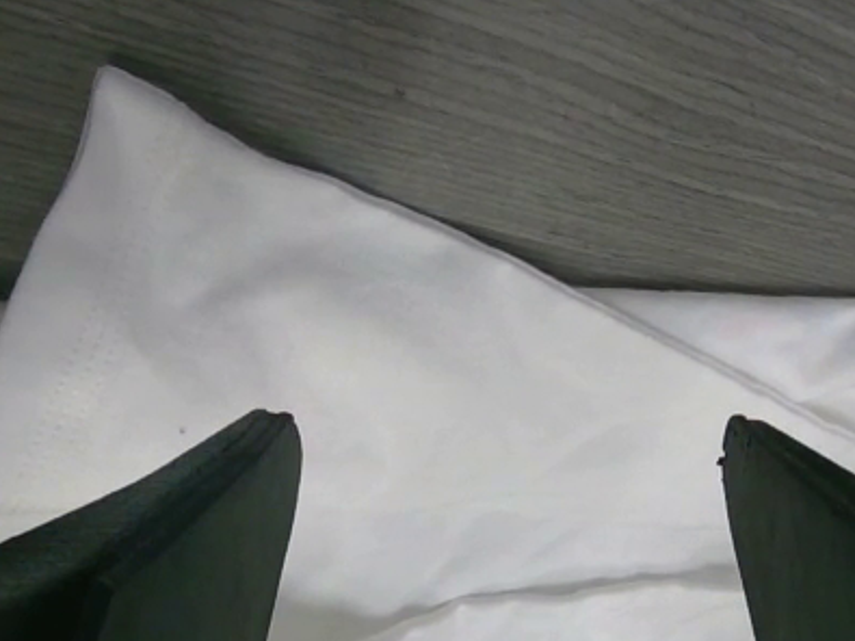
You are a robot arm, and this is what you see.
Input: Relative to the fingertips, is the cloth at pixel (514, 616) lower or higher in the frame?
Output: lower
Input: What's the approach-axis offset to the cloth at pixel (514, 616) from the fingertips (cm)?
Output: roughly 3.0 cm
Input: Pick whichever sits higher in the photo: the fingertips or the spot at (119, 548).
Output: the fingertips
